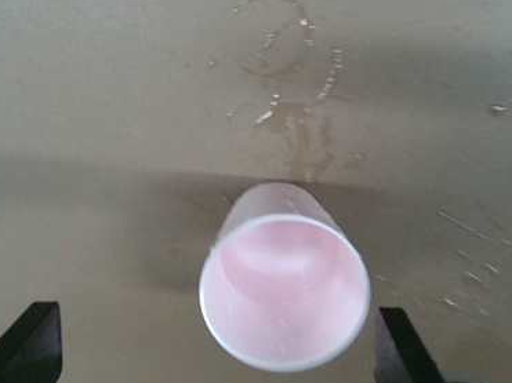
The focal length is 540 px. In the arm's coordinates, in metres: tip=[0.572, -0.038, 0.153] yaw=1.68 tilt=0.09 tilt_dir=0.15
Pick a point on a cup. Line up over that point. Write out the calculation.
Cup: pixel (283, 280)
Spot straight below the gripper: (233, 194)
Error right in the picture ≈ 0.028 m
Error up in the picture ≈ -0.052 m
Picture right, in the arm's axes = (cos(yaw), sin(yaw)) = (cos(1.68), sin(1.68)) = (-0.109, 0.994)
Picture up, in the arm's axes = (-sin(yaw), cos(yaw)) = (-0.994, -0.109)
Move = error right × picture right + error up × picture up = 0.028 × (-0.109, 0.994) + (-0.052) × (-0.994, -0.109) = (0.049, 0.034) m
New position = tip + move = (0.572, -0.038) + (0.049, 0.034) = (0.621, -0.004) m
Distance to move = √(0.049² + 0.034²) = 0.060 m
Lined up before the move (within 0.02 m)? 0.060 ≥ 0.02, so no
